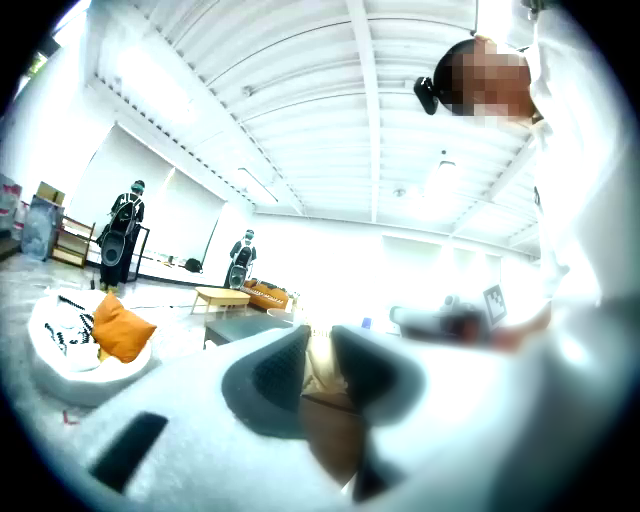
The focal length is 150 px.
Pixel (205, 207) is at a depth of 11.6 ft.
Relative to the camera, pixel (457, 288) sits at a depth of 9.3 ft.
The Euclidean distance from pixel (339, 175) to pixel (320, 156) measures 1.7 ft.
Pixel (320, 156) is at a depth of 7.2 ft.
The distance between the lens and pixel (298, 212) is 13.2 ft.
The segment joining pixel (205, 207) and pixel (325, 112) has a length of 12.7 ft.
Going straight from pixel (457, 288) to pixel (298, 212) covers 14.8 ft.
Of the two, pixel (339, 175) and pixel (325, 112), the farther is pixel (339, 175).
